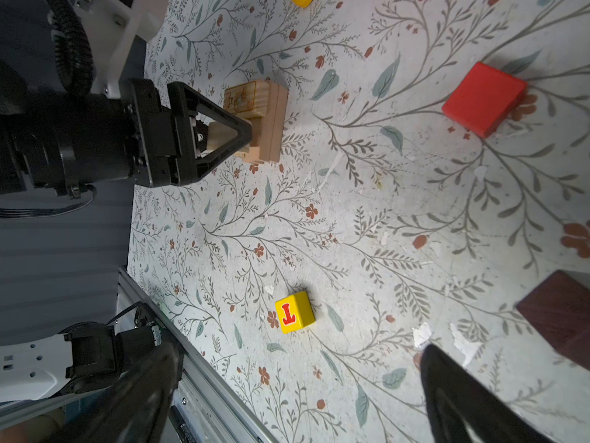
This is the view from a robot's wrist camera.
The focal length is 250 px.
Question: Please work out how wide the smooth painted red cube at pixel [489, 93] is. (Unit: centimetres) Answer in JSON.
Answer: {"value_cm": 3.2}

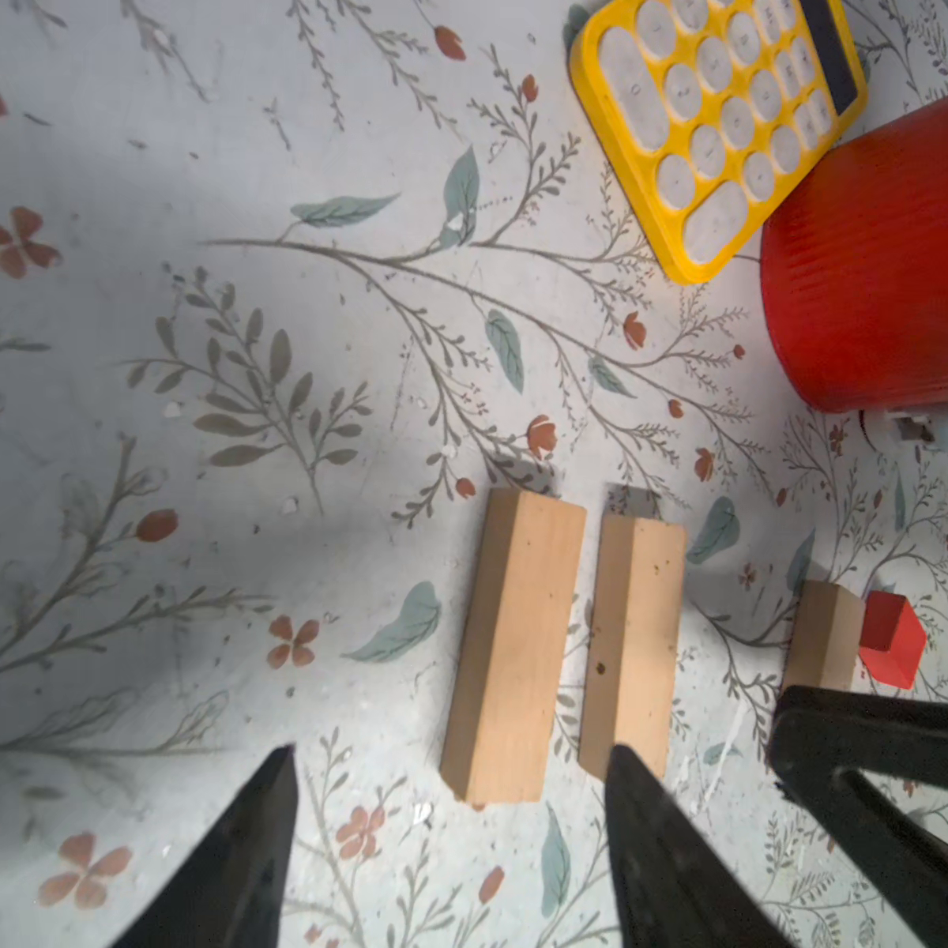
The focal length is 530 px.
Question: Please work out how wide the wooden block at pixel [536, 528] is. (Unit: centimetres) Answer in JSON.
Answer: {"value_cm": 2.8}

